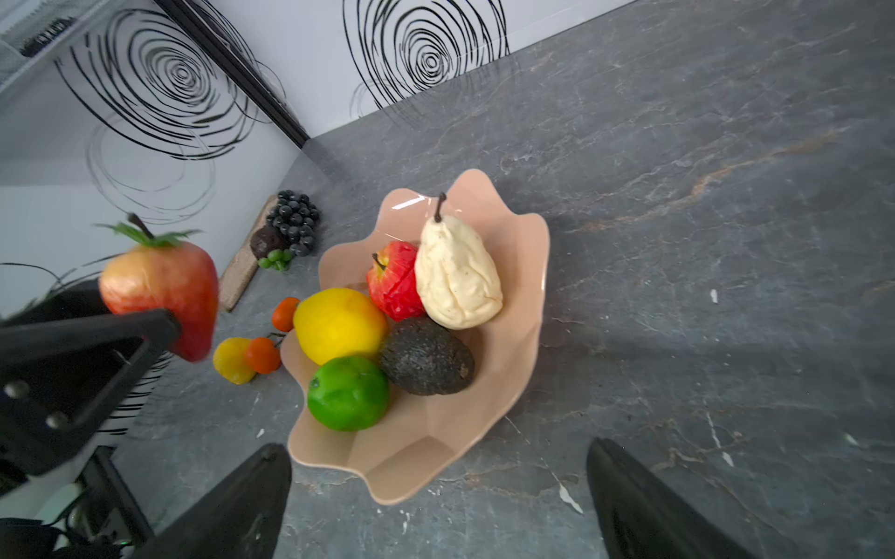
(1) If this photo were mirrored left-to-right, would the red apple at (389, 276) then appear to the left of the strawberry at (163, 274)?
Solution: yes
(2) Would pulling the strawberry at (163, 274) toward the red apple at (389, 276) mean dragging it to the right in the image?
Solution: yes
